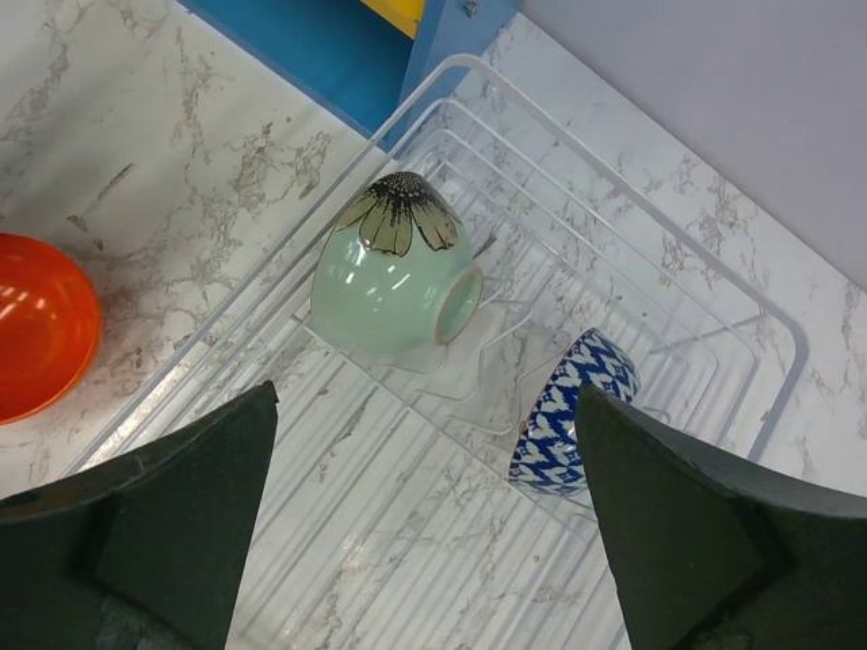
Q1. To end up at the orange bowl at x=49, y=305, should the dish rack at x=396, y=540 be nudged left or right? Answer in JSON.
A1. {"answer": "left"}

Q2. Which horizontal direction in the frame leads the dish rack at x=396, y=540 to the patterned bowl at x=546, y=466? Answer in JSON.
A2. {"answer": "right"}

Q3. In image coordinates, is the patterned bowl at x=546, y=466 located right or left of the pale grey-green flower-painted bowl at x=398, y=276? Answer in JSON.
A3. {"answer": "right"}

